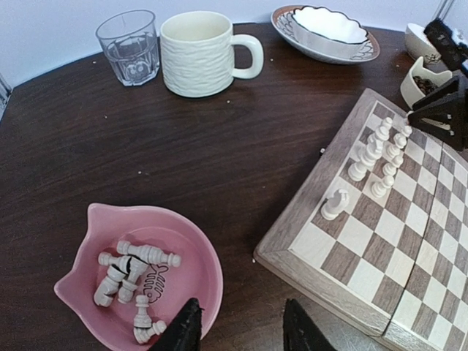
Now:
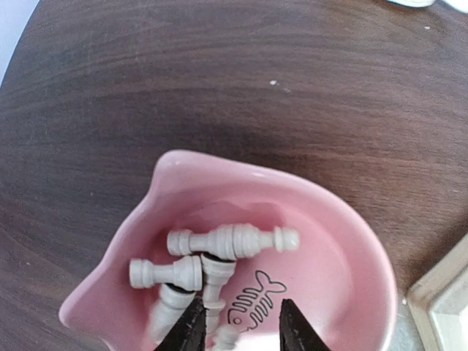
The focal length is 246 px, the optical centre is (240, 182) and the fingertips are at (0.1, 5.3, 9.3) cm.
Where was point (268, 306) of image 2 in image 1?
[162, 281]
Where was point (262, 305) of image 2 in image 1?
[159, 281]
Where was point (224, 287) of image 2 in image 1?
[138, 278]
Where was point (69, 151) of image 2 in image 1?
[41, 237]
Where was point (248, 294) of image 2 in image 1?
[150, 277]
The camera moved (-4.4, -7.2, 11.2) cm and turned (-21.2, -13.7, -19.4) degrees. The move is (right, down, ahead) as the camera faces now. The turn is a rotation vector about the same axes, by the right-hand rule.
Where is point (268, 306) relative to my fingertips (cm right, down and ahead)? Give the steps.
Match in image 1: (162, 281)
Lens distortion: large, but it has little effect on this depth
With the camera's turn undone = (162, 281) rotated by (21.2, 13.7, 19.4) degrees = (215, 166)
Disparity in y = 166 - 306 = -140 px
Pixels from centre = 166 - 182 = -16 px
Depth = (focal length * move down - pixels from centre * move ahead) / disparity = (246 * (-7.2) - (-16) * 11.2) / (-140) = (-1771.2 - (-179.2)) / (-140) = -1592 / (-140) = 11.4 cm
Right of the camera ≈ 1.4 cm
Down from the camera ≈ 6.3 cm
From the fingertips = (right, down, depth) - fingertips = (1.4, 6.3, 11.4) - (0.1, 5.3, 9.3) = (1.3, 1.0, 2.1) cm
Between the fingers? no
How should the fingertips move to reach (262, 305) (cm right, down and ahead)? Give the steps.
Match in image 1: (159, 281)
Lens distortion: large, but it has little effect on this depth
With the camera's turn undone = (159, 281) rotated by (21.2, 13.7, 19.4) degrees = (212, 165)
Disparity in y = 165 - 305 = -140 px
Pixels from centre = 165 - 182 = -17 px
Depth = (focal length * move down - pixels from centre * move ahead) / disparity = (246 * (-7.2) - (-17) * 11.2) / (-140) = (-1771.2 - (-190.4)) / (-140) = -1580.8 / (-140) = 11.3 cm
Right of the camera ≈ 1.1 cm
Down from the camera ≈ 6.1 cm
From the fingertips = (right, down, depth) - fingertips = (1.1, 6.1, 11.3) - (0.1, 5.3, 9.3) = (1.0, 0.8, 2.0) cm
Between the fingers? maybe
